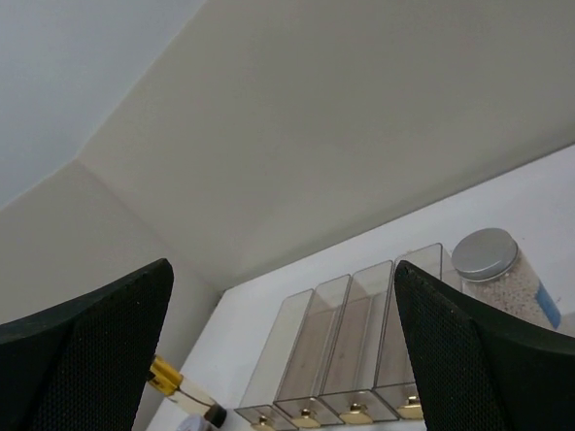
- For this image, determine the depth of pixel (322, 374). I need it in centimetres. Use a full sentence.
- Pixel (322, 374) appears at a camera distance of 58.4 centimetres.
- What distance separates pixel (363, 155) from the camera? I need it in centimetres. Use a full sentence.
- In camera coordinates, pixel (363, 155) has a depth of 75.3 centimetres.
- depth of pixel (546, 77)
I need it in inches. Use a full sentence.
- Along the camera's viewing axis, pixel (546, 77) is 22.8 inches out.
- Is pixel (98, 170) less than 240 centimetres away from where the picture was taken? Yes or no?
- Yes
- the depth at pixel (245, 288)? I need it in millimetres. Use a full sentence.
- Relative to the camera, pixel (245, 288) sits at a depth of 1039 millimetres.
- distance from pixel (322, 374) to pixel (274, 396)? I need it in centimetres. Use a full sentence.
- The distance of pixel (322, 374) from pixel (274, 396) is about 9.8 centimetres.
